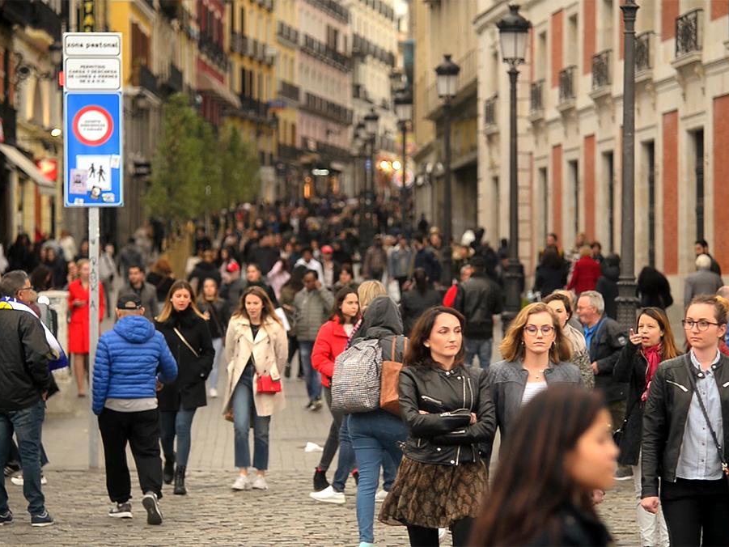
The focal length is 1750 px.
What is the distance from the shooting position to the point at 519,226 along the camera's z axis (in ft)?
140

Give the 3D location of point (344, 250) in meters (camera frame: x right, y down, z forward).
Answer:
(-0.43, -0.49, 37.00)

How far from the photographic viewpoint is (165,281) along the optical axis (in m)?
20.8

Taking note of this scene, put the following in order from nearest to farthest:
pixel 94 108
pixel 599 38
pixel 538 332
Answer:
pixel 538 332, pixel 94 108, pixel 599 38

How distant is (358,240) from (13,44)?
12459 mm

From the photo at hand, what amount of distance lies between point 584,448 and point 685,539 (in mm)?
3628

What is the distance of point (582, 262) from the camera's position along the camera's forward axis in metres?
23.9

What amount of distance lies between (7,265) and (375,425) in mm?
25690

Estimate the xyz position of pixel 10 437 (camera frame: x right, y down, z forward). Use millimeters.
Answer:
(-2401, 1110, 11831)

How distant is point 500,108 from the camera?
44.7 metres

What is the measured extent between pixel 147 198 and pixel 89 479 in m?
40.8

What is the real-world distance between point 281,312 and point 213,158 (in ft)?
149

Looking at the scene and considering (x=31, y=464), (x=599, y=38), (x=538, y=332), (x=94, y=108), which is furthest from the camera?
(x=599, y=38)

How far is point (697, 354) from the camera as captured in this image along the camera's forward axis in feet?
25.1

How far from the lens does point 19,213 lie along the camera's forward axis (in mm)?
46042

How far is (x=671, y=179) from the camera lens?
2949 cm

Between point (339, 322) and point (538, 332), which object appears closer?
point (538, 332)

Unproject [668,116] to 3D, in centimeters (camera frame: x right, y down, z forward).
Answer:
(516, -265, 2960)

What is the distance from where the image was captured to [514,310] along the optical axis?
26.3m

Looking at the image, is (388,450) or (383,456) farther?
(383,456)

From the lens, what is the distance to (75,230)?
54.4 m

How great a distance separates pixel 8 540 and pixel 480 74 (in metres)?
38.2
